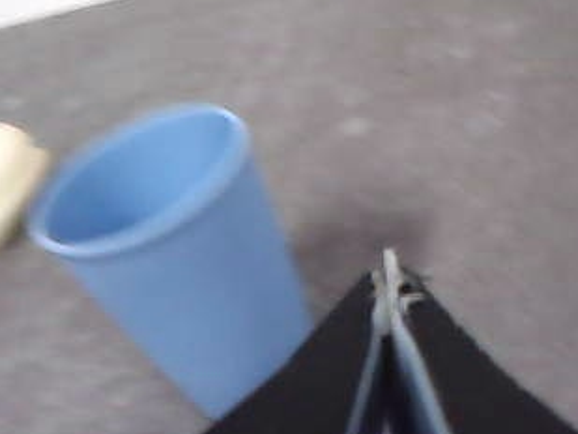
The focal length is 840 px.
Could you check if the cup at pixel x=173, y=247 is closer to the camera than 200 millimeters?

No.

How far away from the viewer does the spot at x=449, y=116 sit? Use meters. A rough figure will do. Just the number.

0.47

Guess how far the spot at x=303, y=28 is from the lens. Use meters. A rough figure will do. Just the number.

0.64

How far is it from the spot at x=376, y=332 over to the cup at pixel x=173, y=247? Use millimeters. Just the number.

187

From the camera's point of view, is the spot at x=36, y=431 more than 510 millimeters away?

No.

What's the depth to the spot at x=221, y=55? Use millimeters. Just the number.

655

